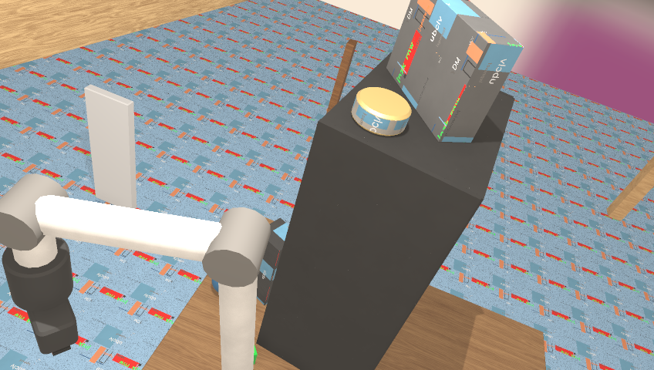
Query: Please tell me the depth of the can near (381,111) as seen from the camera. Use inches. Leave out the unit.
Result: 25.9
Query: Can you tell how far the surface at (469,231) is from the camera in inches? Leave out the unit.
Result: 110.6
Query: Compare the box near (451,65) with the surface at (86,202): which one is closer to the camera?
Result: surface at (86,202)
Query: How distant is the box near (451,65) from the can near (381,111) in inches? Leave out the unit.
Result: 4.9
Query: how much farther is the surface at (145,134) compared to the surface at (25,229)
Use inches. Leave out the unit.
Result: 89.4
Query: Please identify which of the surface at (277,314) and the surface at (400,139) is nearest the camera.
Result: surface at (400,139)
